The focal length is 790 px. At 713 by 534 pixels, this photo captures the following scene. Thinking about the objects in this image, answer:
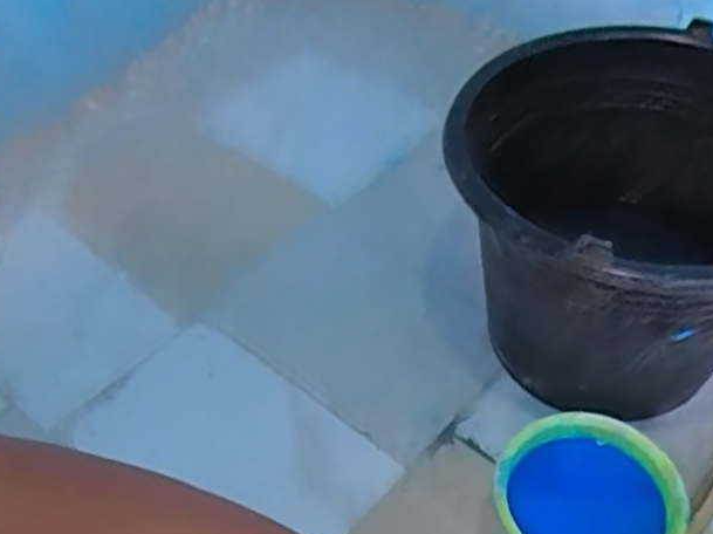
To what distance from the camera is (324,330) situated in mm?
835

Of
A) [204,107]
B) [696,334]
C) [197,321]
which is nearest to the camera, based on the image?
[696,334]

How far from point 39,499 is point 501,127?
0.56 m

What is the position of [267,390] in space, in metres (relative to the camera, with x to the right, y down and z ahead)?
(-0.087, 0.122, 0.779)

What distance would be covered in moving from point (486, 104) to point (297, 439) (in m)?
0.35

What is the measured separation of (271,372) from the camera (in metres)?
0.79

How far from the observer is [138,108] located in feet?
3.44

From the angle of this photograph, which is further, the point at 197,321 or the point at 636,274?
the point at 197,321

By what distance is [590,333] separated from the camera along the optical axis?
0.62 meters

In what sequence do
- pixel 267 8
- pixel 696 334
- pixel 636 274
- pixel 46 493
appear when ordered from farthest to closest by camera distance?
1. pixel 267 8
2. pixel 696 334
3. pixel 636 274
4. pixel 46 493

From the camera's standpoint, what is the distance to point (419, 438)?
73.2 cm

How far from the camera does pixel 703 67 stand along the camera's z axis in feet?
2.37

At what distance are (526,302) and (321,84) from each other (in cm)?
53.7

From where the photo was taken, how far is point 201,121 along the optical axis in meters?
1.04

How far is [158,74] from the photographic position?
111.2 centimetres

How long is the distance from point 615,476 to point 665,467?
0.18 metres

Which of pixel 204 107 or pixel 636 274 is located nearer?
pixel 636 274

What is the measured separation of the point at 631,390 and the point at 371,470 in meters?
0.24

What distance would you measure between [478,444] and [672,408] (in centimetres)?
18.3

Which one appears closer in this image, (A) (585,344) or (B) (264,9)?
(A) (585,344)

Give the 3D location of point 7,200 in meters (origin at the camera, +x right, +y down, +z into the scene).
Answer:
(-0.420, -0.079, 0.971)

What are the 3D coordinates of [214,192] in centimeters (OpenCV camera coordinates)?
(-17.1, -8.9, 97.1)

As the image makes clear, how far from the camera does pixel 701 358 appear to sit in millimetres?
643
